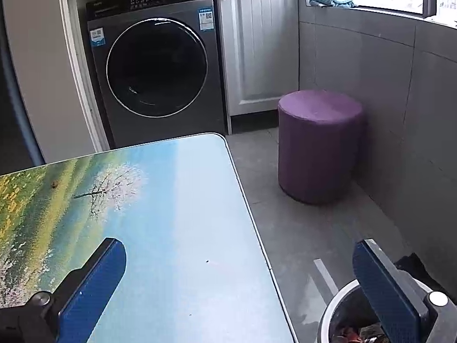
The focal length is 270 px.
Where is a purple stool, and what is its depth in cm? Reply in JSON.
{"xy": [318, 123], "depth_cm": 80.9}
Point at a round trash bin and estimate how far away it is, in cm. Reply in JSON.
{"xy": [350, 307], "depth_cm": 43.7}
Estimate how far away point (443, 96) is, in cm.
55.3
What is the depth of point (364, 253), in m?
0.094
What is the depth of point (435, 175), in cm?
63.6
